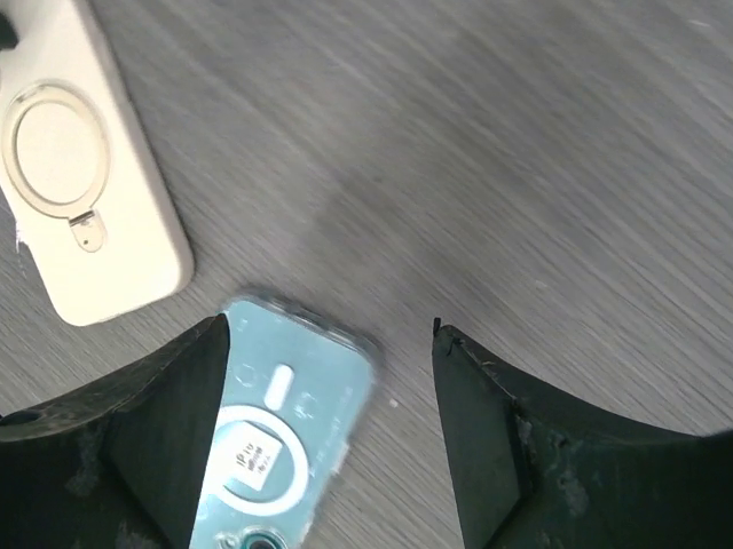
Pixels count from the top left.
Input: At what distance from the camera does the spot at (527, 214) appear? In cm, please.
Output: 18.6 centimeters.
Input: The spot at (228, 515) or the spot at (656, 412): which one is farther away from the camera?
Output: The spot at (228, 515).
Input: Work out how far the spot at (97, 527) is from the camera's viewpoint. In cm, please.
Output: 6.8 centimeters.
Input: distance from the spot at (656, 412) to the spot at (97, 527)? In cm, please.
Output: 19.5 centimeters.
